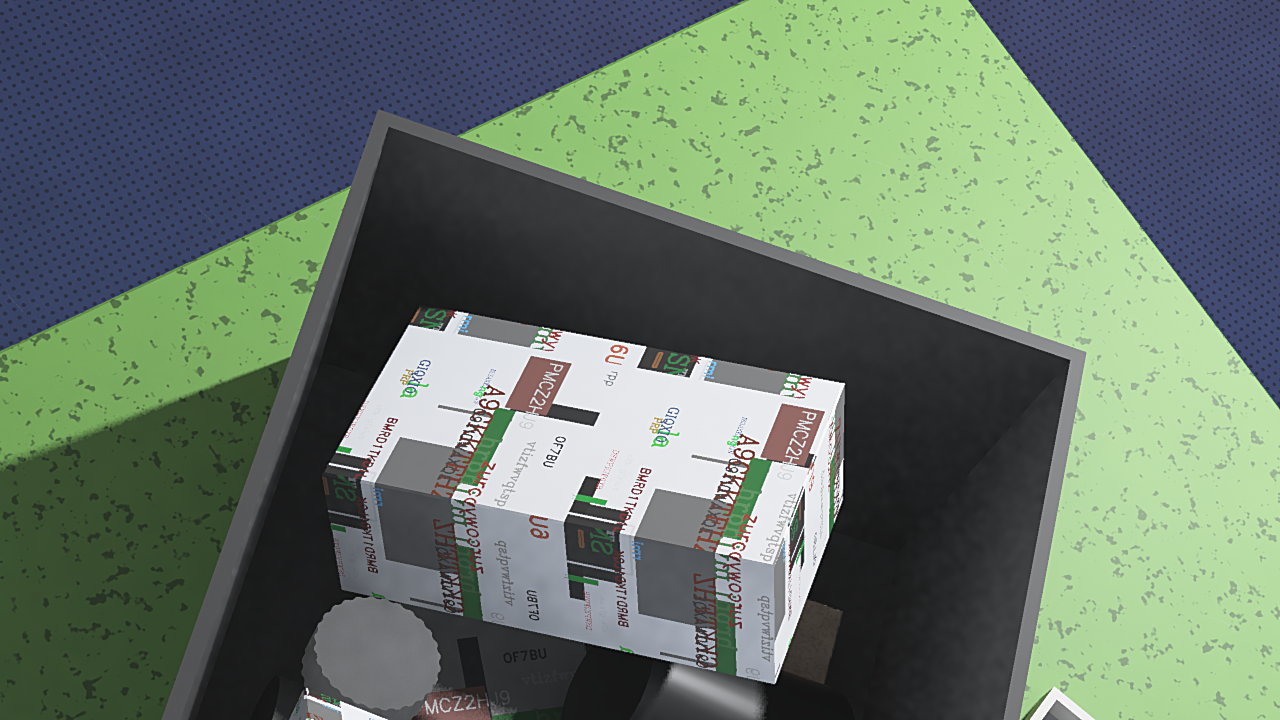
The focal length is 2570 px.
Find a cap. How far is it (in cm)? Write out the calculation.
Pixel: (373, 658)
Edge pixels: (314, 631), (437, 679)
Size in the image = √((437 - 314)² + (679 - 631)²) = 132 px
Physical size ≈ 5.1 cm
Distance = focal length · physical size / size in the image = 2570 · 5.1 / 132 = 99.3 cm
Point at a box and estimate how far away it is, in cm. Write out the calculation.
Pixel: (590, 490)
Edge pixels: (346, 433), (827, 537)
Size in the image = √((827 - 346)² + (537 - 433)²) = 492 px
Physical size ≈ 19.1 cm
Distance = focal length · physical size / size in the image = 2570 · 19.1 / 492 = 99.8 cm
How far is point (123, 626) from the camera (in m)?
1.12
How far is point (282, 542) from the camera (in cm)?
115.5
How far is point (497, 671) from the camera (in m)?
1.12
